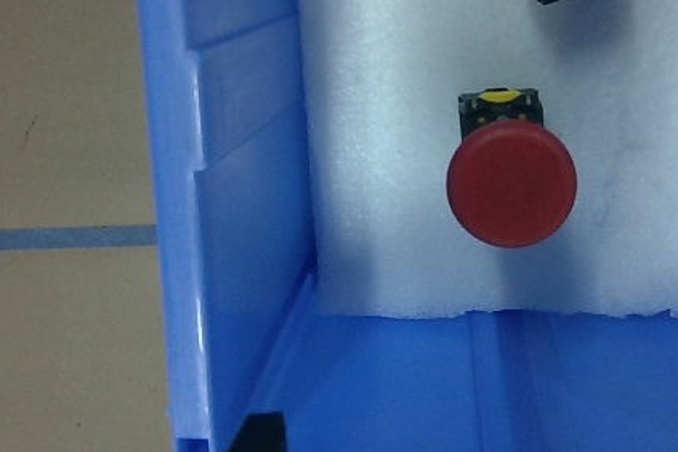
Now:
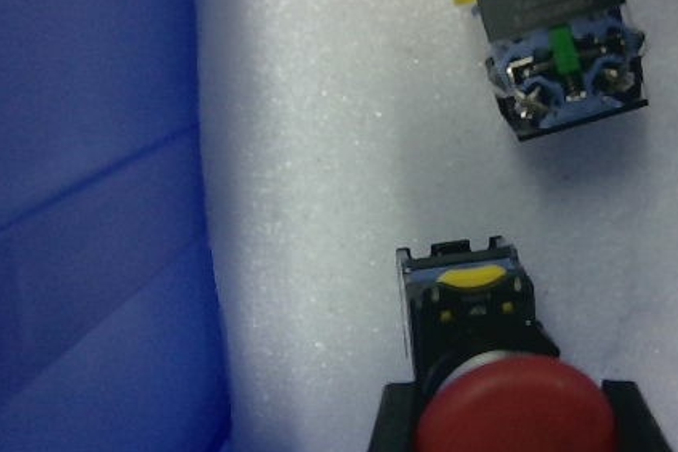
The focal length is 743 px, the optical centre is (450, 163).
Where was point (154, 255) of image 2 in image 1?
[279, 99]
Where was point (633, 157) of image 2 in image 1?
[622, 28]
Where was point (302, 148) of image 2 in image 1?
[376, 27]
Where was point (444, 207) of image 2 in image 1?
[483, 70]
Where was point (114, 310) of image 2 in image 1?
[261, 127]
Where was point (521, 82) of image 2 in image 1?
out of view
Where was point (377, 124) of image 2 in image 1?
[433, 7]
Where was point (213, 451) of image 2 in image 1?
[308, 269]
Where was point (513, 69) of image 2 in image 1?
out of view
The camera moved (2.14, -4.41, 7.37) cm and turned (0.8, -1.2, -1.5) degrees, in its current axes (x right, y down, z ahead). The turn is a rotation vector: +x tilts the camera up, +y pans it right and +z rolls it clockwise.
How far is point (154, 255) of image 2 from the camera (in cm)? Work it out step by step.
In image 1: (279, 99)
Lens distortion: small
With the camera's turn undone = (279, 99) rotated by (-0.8, 1.2, 1.5) degrees = (297, 105)
Disparity in y = 105 − 255 = -150 px
Pixels from centre = 105 − 163 = -58 px
Depth = (focal length × move down − pixels from centre × move ahead) / disparity = (743 × (-4.41) − (-58) × 7.37) / (-150) = (-3276.63 − (-427.46)) / (-150) = -2849.17 / (-150) = 19.0 cm
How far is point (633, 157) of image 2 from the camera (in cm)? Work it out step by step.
In image 1: (622, 28)
Lens distortion: small
With the camera's turn undone = (622, 28) rotated by (-0.8, 1.2, 1.5) degrees = (641, 43)
Disparity in y = 43 − 157 = -114 px
Pixels from centre = 43 − 163 = -120 px
Depth = (focal length × move down − pixels from centre × move ahead) / disparity = (743 × (-4.41) − (-120) × 7.37) / (-114) = (-3276.63 − (-884.4)) / (-114) = -2392.23 / (-114) = 21.0 cm
